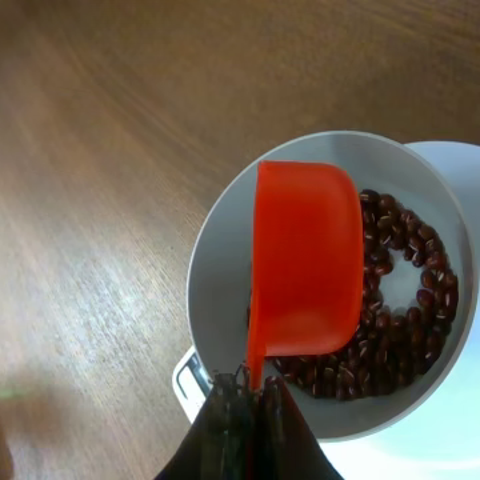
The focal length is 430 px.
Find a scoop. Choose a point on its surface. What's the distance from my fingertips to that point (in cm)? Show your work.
Where the fingertips would meet: at (256, 398), depth ≈ 9.5 cm
Scoop: at (307, 222), depth ≈ 10.8 cm
Forward = object depth - fingertip depth = 10.8 - 9.5 = 1.3 cm
Right of the fingertips ≈ 1.3 cm
Down from the fingertips ≈ -3.9 cm
Straight-line distance = √(forward² + right² + down²) = √(1.3² + 1.3² + (-3.9)²) = 4.3 cm
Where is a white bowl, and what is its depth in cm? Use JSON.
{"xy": [384, 166], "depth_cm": 18.6}
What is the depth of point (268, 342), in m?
0.104
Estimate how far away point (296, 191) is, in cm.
11.1
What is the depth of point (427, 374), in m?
0.169
